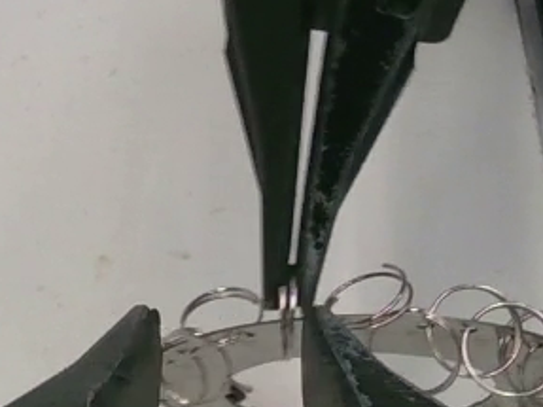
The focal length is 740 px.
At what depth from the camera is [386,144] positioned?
15.47 inches

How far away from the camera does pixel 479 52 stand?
0.40 m

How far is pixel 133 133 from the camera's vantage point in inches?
17.38

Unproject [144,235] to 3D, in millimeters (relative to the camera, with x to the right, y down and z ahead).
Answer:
(-71, 18, 409)

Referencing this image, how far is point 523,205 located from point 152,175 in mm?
200

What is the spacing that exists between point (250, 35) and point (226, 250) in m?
0.25

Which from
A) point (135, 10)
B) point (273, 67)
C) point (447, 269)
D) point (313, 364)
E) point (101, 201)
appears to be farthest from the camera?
point (135, 10)

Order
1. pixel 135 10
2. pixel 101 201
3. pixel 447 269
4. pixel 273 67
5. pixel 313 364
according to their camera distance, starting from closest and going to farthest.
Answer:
pixel 313 364 → pixel 273 67 → pixel 447 269 → pixel 101 201 → pixel 135 10

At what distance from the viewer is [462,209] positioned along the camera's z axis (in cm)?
36.7

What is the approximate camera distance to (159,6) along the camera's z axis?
0.48 meters

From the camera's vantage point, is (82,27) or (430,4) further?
(82,27)

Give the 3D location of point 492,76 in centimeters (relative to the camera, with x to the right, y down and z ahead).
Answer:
(11.5, -6.6, 39.4)

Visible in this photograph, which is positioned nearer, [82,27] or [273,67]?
[273,67]

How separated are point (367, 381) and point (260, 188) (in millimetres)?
73

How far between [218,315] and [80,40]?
22.0 centimetres

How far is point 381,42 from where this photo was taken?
5.82 inches

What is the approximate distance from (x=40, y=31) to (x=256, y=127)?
38.7 centimetres

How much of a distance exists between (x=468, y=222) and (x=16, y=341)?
249 millimetres

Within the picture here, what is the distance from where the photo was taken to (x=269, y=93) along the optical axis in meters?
0.15

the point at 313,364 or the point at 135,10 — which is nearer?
the point at 313,364

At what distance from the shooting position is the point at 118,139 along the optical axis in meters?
0.44

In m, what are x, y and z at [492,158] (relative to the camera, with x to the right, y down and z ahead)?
(0.109, -0.022, 0.375)

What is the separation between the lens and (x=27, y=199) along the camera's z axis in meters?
0.44
